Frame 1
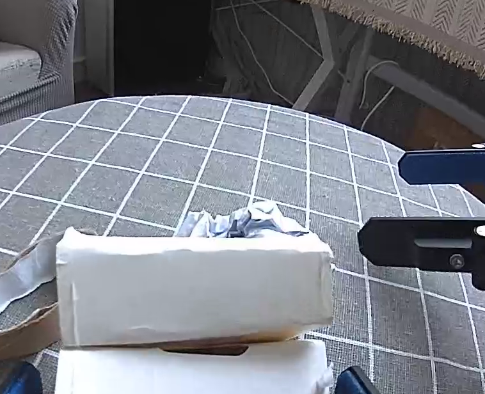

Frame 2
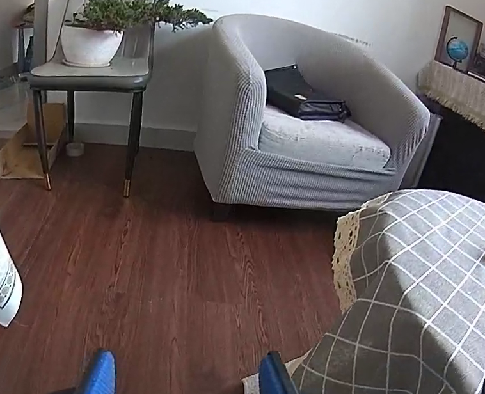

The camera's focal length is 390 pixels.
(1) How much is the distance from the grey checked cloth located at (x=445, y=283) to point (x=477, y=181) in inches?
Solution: 66.8
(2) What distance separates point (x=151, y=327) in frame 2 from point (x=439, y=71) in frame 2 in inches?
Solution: 64.8
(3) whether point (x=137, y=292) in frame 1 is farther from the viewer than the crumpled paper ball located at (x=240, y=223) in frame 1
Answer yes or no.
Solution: no
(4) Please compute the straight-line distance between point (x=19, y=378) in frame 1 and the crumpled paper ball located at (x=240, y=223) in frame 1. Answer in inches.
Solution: 3.6
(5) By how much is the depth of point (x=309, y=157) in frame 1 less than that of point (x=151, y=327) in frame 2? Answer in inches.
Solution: 23.2
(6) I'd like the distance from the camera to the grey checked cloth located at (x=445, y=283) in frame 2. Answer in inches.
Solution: 12.9
